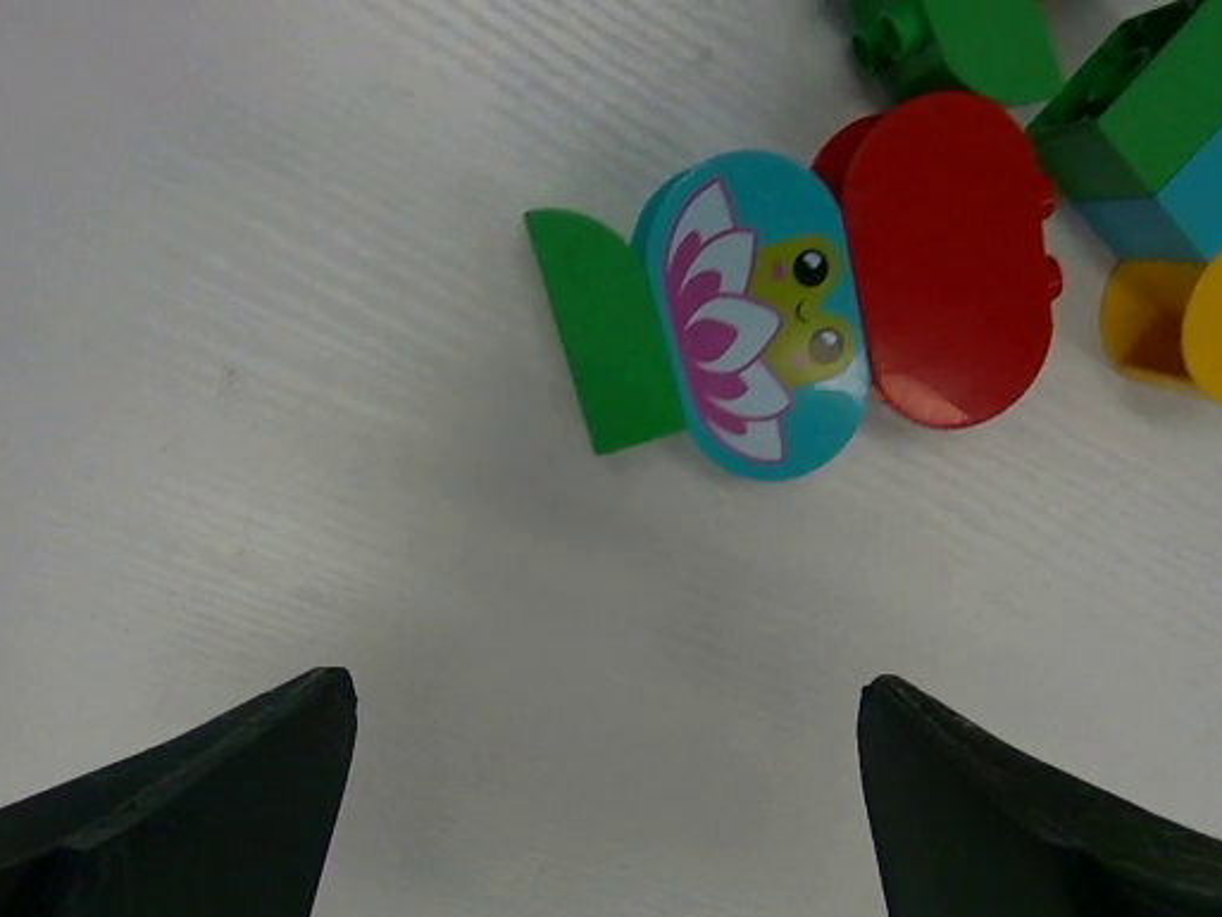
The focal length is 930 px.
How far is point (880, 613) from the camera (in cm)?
23.6
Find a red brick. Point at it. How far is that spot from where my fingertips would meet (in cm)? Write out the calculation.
Where the fingertips would meet: at (599, 692), depth: about 14.9 cm
Red brick: at (954, 251), depth: about 17.5 cm
Ahead = object depth - fingertip depth = 17.5 - 14.9 = 2.6 cm
Right of the fingertips: about 6.6 cm
Down from the fingertips: about -8.0 cm
Distance = sqrt(ahead^2 + right^2 + down^2) = sqrt(2.6^2 + 6.6^2 + (-8.0)^2) = 10.7 cm
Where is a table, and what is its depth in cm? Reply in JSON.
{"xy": [194, 313], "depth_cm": 19.5}
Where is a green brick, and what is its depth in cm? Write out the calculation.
Location: (584, 322)
Edge pixels: (573, 212), (643, 442)
Apparent size = sqrt((643 - 573)^2 + (442 - 212)^2) = 240 px
Physical size: about 4.4 cm
Distance = focal length * physical size / apparent size = 930 * 4.4 / 240 = 17.1 cm
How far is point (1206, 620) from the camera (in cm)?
24.6
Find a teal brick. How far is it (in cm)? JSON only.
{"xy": [751, 313], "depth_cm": 17.6}
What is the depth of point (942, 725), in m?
0.12
